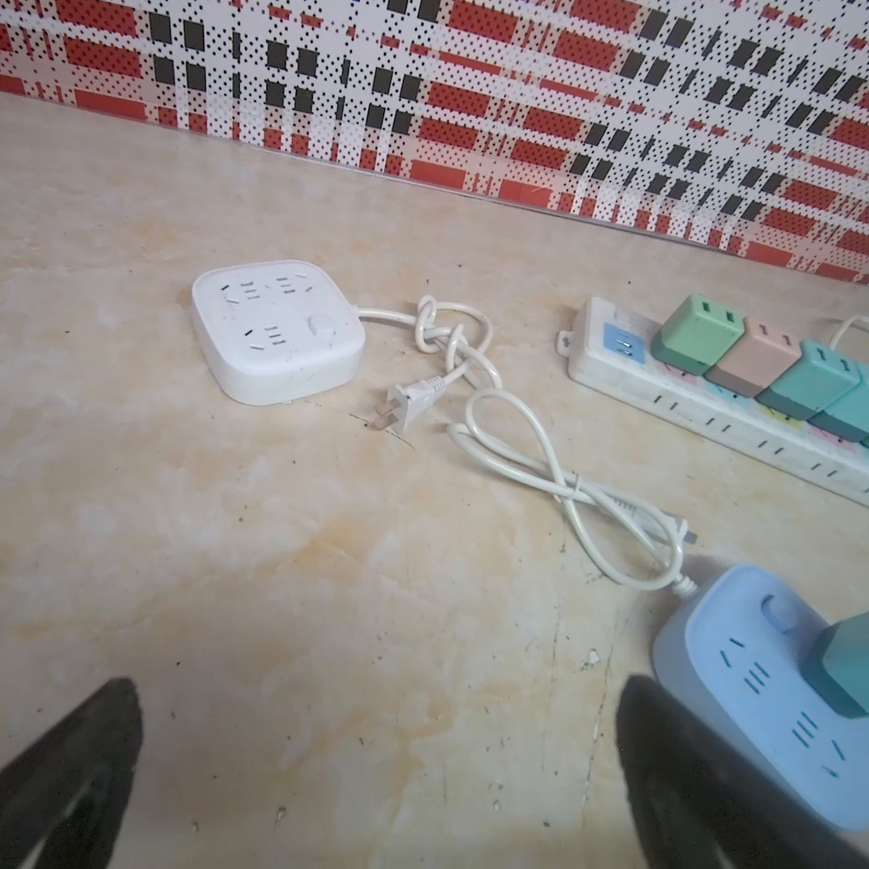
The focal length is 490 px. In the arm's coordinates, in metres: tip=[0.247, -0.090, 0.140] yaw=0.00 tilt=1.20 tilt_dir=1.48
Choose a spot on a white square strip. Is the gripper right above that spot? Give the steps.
White square strip: pixel (274, 339)
Where the gripper would land: (300, 798)
Offset right in the picture ≈ -0.040 m
Offset up in the picture ≈ 0.212 m
Picture right, in the arm's axes = (cos(yaw), sin(yaw)) = (cos(0.00), sin(0.00)) = (1.000, 0.000)
Picture up, in the arm's axes = (-sin(yaw), cos(yaw)) = (0.000, 1.000)
Move = offset right * picture right + offset up * picture up = -0.040 * (1.000, 0.000) + 0.212 * (0.000, 1.000) = (-0.040, 0.212) m
Target = tip + move = (0.247, -0.090) + (-0.040, 0.212) = (0.207, 0.122) m
Distance to move = sqrt((-0.040)^2 + 0.212^2) = 0.216 m
Lined up (within 0.02 m)? 0.216 >= 0.02, so no
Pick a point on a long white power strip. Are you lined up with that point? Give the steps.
Long white power strip: pixel (726, 429)
Where the gripper would land: (300, 798)
Offset right in the picture ≈ 0.300 m
Offset up in the picture ≈ 0.220 m
Picture right, in the arm's axes = (cos(yaw), sin(yaw)) = (cos(0.00), sin(0.00)) = (1.000, 0.000)
Picture up, in the arm's axes = (-sin(yaw), cos(yaw)) = (0.000, 1.000)
Move = offset right * picture right + offset up * picture up = 0.300 * (1.000, 0.000) + 0.220 * (0.000, 1.000) = (0.300, 0.220) m
Target = tip + move = (0.247, -0.090) + (0.300, 0.220) = (0.547, 0.130) m
Distance to move = sqrt(0.300^2 + 0.220^2) = 0.372 m
Lined up (within 0.02 m)? 0.372 >= 0.02, so no
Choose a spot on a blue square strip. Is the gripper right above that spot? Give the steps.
Blue square strip: pixel (762, 715)
Where the gripper would land: (300, 798)
Offset right in the picture ≈ 0.208 m
Offset up in the picture ≈ 0.030 m
Picture right, in the arm's axes = (cos(yaw), sin(yaw)) = (cos(0.00), sin(0.00)) = (1.000, 0.000)
Picture up, in the arm's axes = (-sin(yaw), cos(yaw)) = (0.000, 1.000)
Move = offset right * picture right + offset up * picture up = 0.208 * (1.000, 0.000) + 0.030 * (0.000, 1.000) = (0.208, 0.030) m
Target = tip + move = (0.247, -0.090) + (0.208, 0.030) = (0.455, -0.060) m
Distance to move = sqrt(0.208^2 + 0.030^2) = 0.210 m
Lined up (within 0.02 m)? 0.210 >= 0.02, so no
